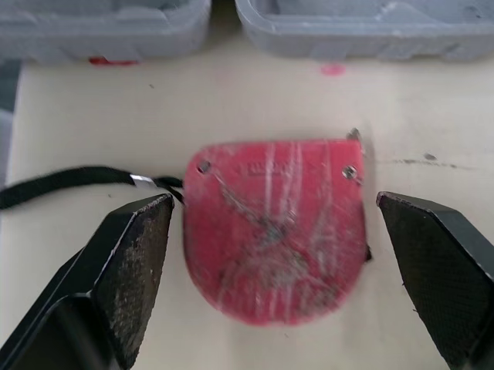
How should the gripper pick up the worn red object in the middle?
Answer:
Close the two black fingers on its left and right sides, keeping clear of the black strap on the left.
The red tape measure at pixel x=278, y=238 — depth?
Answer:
Along the camera's viewing axis, the red tape measure at pixel x=278, y=238 is 8.9cm out.
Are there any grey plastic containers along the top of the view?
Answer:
Yes, parts of two grey plastic containers show along the top edge.
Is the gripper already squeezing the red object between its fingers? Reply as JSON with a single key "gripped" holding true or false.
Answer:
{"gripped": false}
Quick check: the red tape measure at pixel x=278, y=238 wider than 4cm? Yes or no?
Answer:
yes
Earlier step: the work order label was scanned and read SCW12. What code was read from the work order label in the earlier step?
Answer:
The work order label read SCW12.
